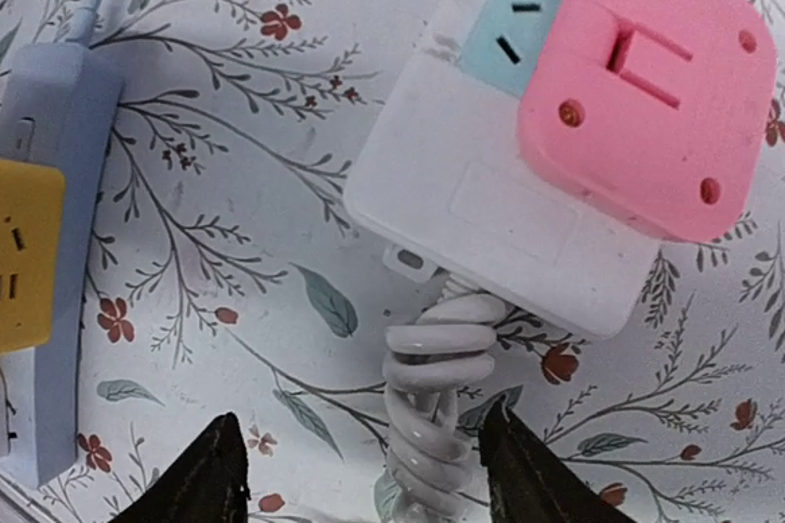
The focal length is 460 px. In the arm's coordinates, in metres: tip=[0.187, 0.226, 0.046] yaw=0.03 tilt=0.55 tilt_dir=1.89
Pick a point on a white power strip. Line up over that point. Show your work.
White power strip: pixel (442, 183)
Spot straight below the gripper: (385, 382)
Error right in the image ≈ 0.019 m
Error up in the image ≈ 0.056 m
Image right, in the arm's axes = (cos(yaw), sin(yaw)) = (cos(0.03), sin(0.03)) = (1.000, 0.030)
Image up, in the arm's axes = (-sin(yaw), cos(yaw)) = (-0.030, 1.000)
Move = error right · image right + error up · image up = 0.019 · (1.000, 0.030) + 0.056 · (-0.030, 1.000) = (0.017, 0.057) m
New position = tip + move = (0.187, 0.226) + (0.017, 0.057) = (0.204, 0.283) m
Length of the move = √(0.017² + 0.057²) = 0.059 m
Lined up to begin with (within 0.02 m)? 0.059 ≥ 0.02, so no
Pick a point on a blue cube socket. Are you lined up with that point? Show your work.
Blue cube socket: pixel (505, 42)
Spot straight below the gripper: (385, 382)
Error right in the image ≈ 0.037 m
Error up in the image ≈ 0.090 m
Image right, in the arm's axes = (cos(yaw), sin(yaw)) = (cos(0.03), sin(0.03)) = (1.000, 0.030)
Image up, in the arm's axes = (-sin(yaw), cos(yaw)) = (-0.030, 1.000)
Move = error right · image right + error up · image up = 0.037 · (1.000, 0.030) + 0.090 · (-0.030, 1.000) = (0.034, 0.091) m
New position = tip + move = (0.187, 0.226) + (0.034, 0.091) = (0.221, 0.317) m
Length of the move = √(0.034² + 0.091²) = 0.097 m
Lined up (within 0.02 m)? 0.097 ≥ 0.02, so no
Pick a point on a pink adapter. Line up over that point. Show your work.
Pink adapter: pixel (645, 103)
Spot straight below the gripper: (385, 382)
Error right in the image ≈ 0.063 m
Error up in the image ≈ 0.070 m
Image right, in the arm's axes = (cos(yaw), sin(yaw)) = (cos(0.03), sin(0.03)) = (1.000, 0.030)
Image up, in the arm's axes = (-sin(yaw), cos(yaw)) = (-0.030, 1.000)
Move = error right · image right + error up · image up = 0.063 · (1.000, 0.030) + 0.070 · (-0.030, 1.000) = (0.061, 0.072) m
New position = tip + move = (0.187, 0.226) + (0.061, 0.072) = (0.248, 0.298) m
Length of the move = √(0.061² + 0.072²) = 0.094 m
Lined up to begin with (within 0.02 m)? 0.094 ≥ 0.02, so no
